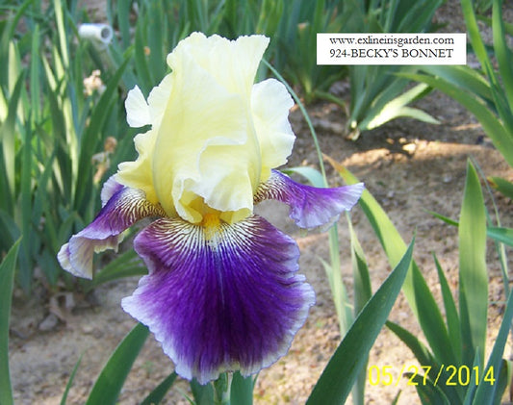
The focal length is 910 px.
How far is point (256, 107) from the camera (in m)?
0.485
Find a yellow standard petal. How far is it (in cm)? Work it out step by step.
Pixel: (210, 131)
Edge pixels: (179, 215), (244, 37)
Size in the image = √((244 − 179)² + (215 − 37)²) = 189 px
Physical size ≈ 9.5 cm
Distance from the camera = focal length × physical size / size in the image = 910 × 9.5 / 189 = 45.7 cm
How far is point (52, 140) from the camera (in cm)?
89.0
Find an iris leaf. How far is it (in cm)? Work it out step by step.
Pixel: (474, 268)
Edge pixels: (470, 163), (470, 365)
Size in the image = 365 − 163 = 202 px
Physical size ≈ 14.2 cm
Distance from the camera = focal length × physical size / size in the image = 910 × 14.2 / 202 = 64.0 cm
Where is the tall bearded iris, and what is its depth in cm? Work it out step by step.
Pixel: (211, 212)
Edge pixels: (208, 38), (217, 376)
Size in the image = √((217 − 208)² + (376 − 38)²) = 338 px
Physical size ≈ 16.7 cm
Distance from the camera = focal length × physical size / size in the image = 910 × 16.7 / 338 = 45.0 cm
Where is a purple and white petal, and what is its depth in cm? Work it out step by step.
Pixel: (219, 294)
Edge pixels: (142, 277), (306, 316)
Size in the image = √((306 − 142)² + (316 − 277)²) = 169 px
Physical size ≈ 8.0 cm
Distance from the camera = focal length × physical size / size in the image = 910 × 8.0 / 169 = 43.1 cm
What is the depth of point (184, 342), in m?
0.420
